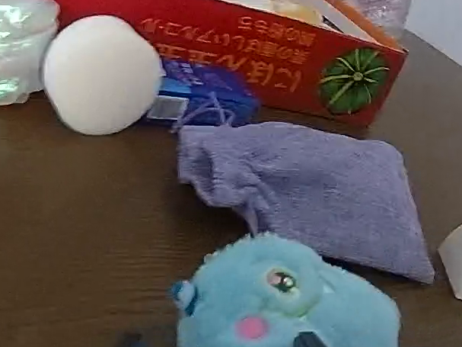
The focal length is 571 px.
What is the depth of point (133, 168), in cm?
29.2
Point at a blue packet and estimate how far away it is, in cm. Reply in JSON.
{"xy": [204, 94], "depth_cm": 33.5}
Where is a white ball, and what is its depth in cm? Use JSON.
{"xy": [100, 76], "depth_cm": 28.3}
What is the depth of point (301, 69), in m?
0.403
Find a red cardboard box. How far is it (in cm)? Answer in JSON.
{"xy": [197, 29], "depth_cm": 36.1}
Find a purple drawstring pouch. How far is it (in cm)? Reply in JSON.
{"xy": [301, 191], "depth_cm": 27.3}
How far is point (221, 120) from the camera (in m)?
0.343
